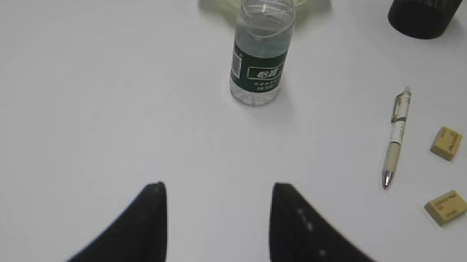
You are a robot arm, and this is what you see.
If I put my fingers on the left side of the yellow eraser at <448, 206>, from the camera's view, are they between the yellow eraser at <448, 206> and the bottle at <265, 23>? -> yes
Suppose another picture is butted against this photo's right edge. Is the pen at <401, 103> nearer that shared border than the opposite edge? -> yes
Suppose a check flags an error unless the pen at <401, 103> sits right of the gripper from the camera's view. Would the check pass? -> yes
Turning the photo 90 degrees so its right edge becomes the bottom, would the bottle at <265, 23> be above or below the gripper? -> below
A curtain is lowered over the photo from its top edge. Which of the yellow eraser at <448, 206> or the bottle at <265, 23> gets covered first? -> the bottle
